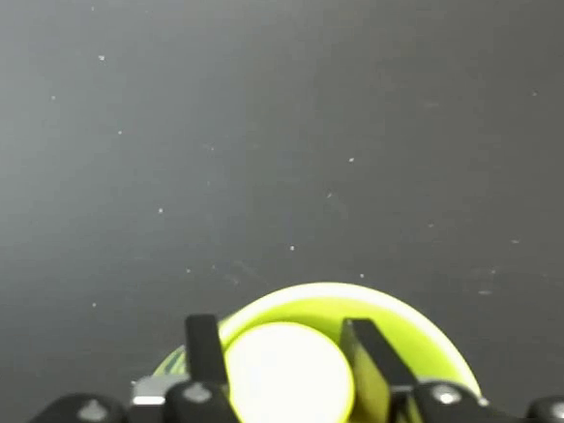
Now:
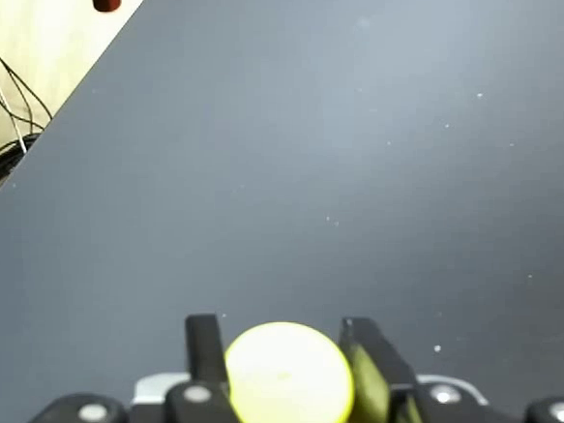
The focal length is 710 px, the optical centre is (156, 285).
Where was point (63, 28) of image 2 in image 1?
out of view
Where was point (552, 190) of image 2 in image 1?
[146, 198]
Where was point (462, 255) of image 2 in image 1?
[28, 274]
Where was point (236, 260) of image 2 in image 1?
out of view
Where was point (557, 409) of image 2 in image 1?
on the gripper
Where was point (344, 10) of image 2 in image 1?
out of view
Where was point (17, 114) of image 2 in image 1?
out of view
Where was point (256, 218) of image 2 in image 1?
out of view
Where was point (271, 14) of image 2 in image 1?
out of view
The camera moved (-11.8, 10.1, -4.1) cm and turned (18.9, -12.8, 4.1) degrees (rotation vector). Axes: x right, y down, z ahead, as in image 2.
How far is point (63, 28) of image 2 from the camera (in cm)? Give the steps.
Match in image 1: out of view, so can't triangulate
Depth ≈ 149.9 cm
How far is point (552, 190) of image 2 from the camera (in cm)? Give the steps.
Match in image 1: (146, 198)
Lens distortion: small
Without the rotation = (146, 198) rotated by (-18.9, 12.8, -4.1) degrees = (311, 431)
Disparity in x = 311 - 552 = -241 px
Pixels from centre = 311 - 156 = 155 px
Depth = (focal length * move right - pixels from centre * move ahead) / disparity = (710 * (-11.8) - 155 * (-4.1)) / (-241) = (-8378 - (-635.5)) / (-241) = -7742.5 / (-241) = 32.1 cm
